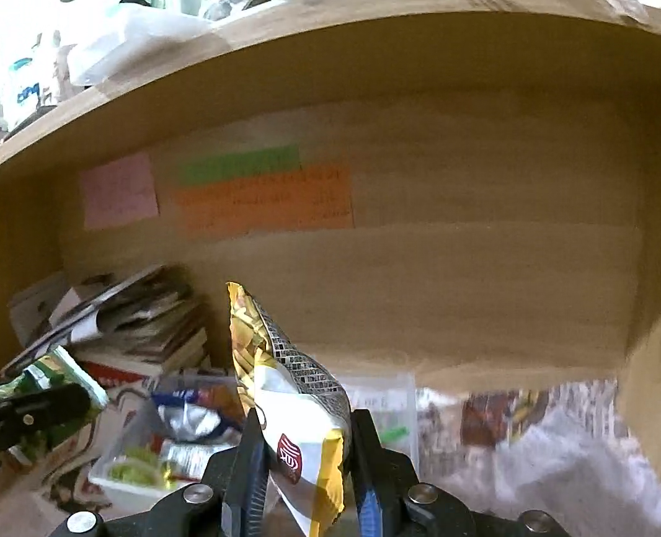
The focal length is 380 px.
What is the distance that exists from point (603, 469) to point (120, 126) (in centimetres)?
51.8

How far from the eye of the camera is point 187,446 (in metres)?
0.29

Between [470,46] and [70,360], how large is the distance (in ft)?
0.93

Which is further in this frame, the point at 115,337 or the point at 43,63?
the point at 115,337

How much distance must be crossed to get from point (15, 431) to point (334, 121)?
353 millimetres

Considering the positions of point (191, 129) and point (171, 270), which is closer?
point (191, 129)

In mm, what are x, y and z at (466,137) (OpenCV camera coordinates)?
(127, -126, 333)

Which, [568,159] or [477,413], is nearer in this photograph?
[568,159]

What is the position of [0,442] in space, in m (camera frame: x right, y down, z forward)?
(-0.131, 0.063, 0.098)

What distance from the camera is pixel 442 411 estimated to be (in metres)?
0.39

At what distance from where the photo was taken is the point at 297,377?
0.328ft

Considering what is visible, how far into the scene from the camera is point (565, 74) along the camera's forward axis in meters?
0.21

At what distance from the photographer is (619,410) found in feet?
1.06

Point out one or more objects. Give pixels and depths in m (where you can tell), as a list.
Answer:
- bin (167, 462)
- shelf (379, 35): 0.159 m
- green bag (59, 379)

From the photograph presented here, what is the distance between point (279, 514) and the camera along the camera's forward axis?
20.7 cm

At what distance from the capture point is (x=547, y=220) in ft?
1.09

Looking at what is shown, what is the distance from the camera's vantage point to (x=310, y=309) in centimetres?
42.6

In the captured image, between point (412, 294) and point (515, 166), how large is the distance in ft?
0.55
